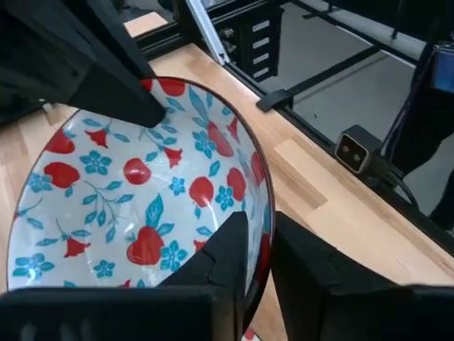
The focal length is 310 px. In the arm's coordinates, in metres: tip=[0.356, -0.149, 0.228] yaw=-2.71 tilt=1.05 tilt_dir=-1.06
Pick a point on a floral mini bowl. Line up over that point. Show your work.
Floral mini bowl: at (136, 188)
Going straight down, the gripper lands at: (260, 226)
Gap right in the image ≈ -0.063 m
Gap up in the image ≈ 0.039 m
Image right, in the arm's axes = (cos(yaw), sin(yaw)) = (cos(-2.71), sin(-2.71)) = (-0.908, -0.418)
Image up, in the arm's axes = (-sin(yaw), cos(yaw)) = (0.418, -0.908)
Move = gap right · image right + gap up · image up = -0.063 · (-0.908, -0.418) + 0.039 · (0.418, -0.908) = (0.074, -0.009) m
Target = tip + move = (0.356, -0.149) + (0.074, -0.009) = (0.430, -0.158) m
Distance to move = √(0.074² + (-0.009)²) = 0.075 m
Lined up already (within 0.02 m)? 0.075 ≥ 0.02, so no
